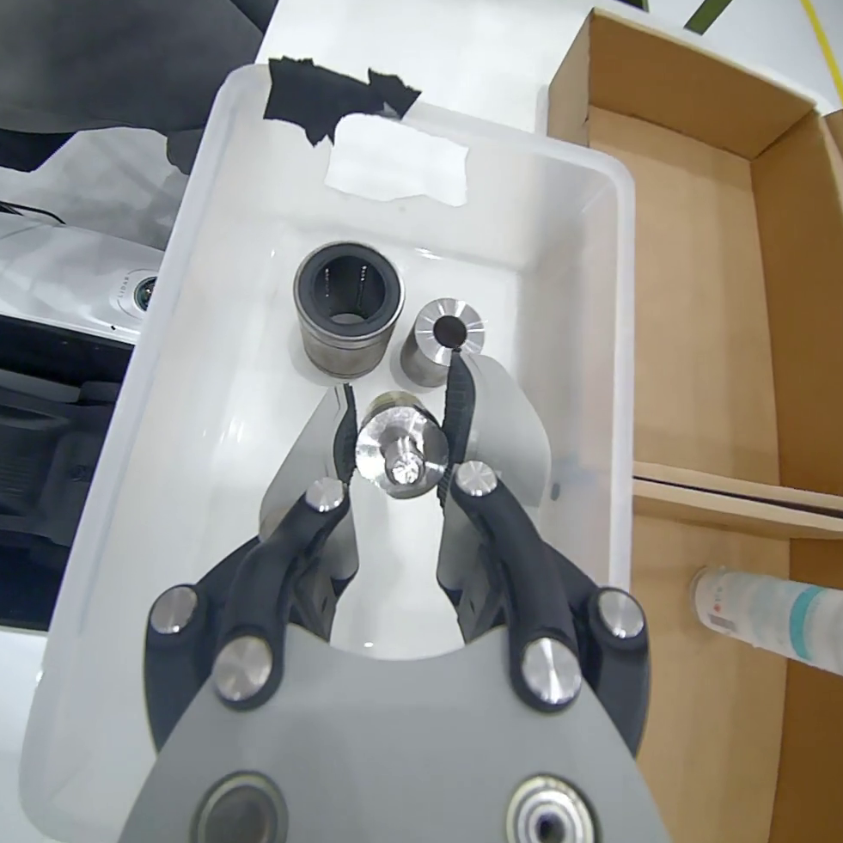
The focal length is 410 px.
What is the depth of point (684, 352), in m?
0.30
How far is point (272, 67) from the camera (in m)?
0.18
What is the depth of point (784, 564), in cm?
27.5
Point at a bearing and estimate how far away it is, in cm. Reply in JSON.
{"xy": [348, 297], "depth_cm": 23.5}
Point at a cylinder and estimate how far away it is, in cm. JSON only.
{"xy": [442, 339], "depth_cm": 22.1}
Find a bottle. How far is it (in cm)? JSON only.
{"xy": [799, 614], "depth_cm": 19.0}
